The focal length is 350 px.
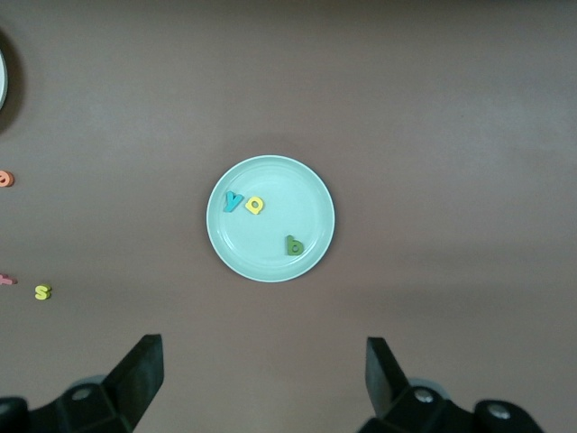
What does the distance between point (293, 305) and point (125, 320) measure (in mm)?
287

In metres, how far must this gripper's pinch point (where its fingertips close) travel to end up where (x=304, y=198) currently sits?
0.40

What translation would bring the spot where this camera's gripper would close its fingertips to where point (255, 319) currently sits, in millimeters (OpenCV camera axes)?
(-48, 112, 423)

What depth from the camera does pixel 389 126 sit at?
54.4cm

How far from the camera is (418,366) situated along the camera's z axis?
0.59m

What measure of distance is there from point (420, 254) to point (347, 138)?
0.734 ft

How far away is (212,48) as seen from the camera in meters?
0.53

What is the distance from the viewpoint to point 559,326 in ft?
1.91

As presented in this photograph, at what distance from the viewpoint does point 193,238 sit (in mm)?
570

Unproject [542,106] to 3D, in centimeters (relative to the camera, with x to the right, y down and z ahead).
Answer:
(39.2, -17.3, 53.9)

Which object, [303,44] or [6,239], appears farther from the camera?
[6,239]

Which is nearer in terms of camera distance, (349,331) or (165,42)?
(165,42)

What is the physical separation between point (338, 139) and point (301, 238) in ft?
0.55

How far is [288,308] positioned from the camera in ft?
1.92

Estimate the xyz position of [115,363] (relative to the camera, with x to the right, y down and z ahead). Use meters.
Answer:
(-0.304, 0.252, 0.600)

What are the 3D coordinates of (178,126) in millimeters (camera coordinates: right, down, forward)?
(-176, -143, 547)

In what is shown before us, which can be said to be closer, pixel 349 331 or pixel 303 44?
pixel 303 44

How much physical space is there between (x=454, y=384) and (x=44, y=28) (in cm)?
88.1

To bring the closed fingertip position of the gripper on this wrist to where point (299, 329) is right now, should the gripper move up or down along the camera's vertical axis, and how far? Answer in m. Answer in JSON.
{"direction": "down", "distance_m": 0.129}

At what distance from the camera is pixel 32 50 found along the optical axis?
534mm

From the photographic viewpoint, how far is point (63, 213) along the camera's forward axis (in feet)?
1.86

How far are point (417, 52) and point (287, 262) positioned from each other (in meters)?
0.38

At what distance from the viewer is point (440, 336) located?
1.927ft

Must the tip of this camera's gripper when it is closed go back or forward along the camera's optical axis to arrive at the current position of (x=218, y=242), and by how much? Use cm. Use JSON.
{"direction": "forward", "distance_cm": 39.0}

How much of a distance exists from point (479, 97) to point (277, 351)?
20.63 inches
